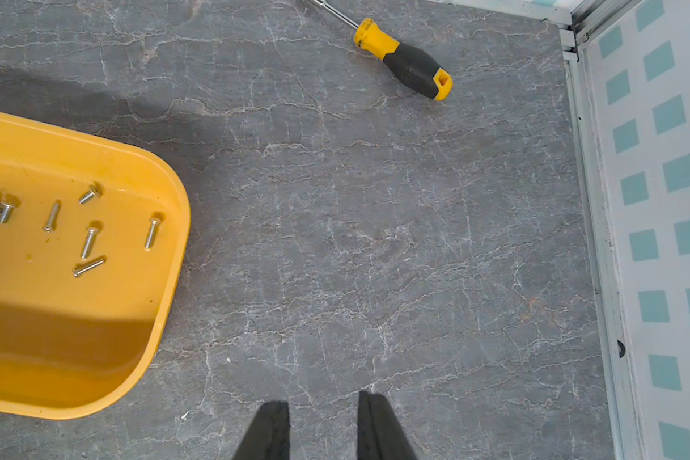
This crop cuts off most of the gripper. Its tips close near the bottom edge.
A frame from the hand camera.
What translation, sideways and vertical only, points the jaws at the yellow-and-black screwdriver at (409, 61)?
0.081 m to the right; 0.044 m up
